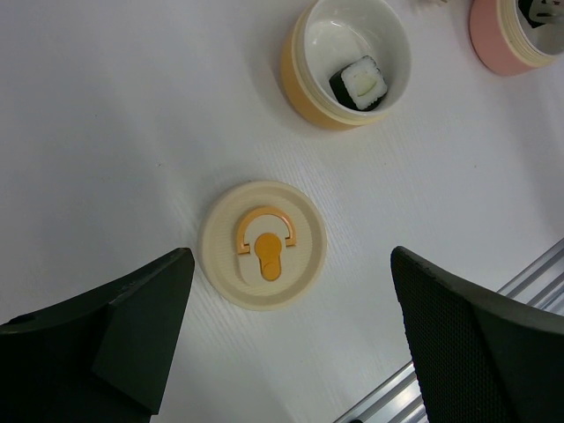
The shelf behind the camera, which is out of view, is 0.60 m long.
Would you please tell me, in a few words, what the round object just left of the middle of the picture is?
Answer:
A cream plastic lid
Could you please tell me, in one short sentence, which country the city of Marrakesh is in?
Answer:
Marrakesh is in Morocco.
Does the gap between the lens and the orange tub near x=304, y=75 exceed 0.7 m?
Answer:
no
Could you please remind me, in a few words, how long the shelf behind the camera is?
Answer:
0.60 m long
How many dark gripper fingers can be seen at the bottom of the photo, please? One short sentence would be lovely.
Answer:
There are two dark gripper fingers.
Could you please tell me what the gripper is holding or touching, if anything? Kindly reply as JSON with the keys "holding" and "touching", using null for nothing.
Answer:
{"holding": null, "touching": null}
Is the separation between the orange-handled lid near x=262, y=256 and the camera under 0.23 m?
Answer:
no
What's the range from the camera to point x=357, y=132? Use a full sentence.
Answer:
In this image, the depth of point x=357, y=132 is roughly 0.352 m.
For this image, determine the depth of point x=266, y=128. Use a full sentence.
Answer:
The estimated depth of point x=266, y=128 from the camera is 0.317 m.
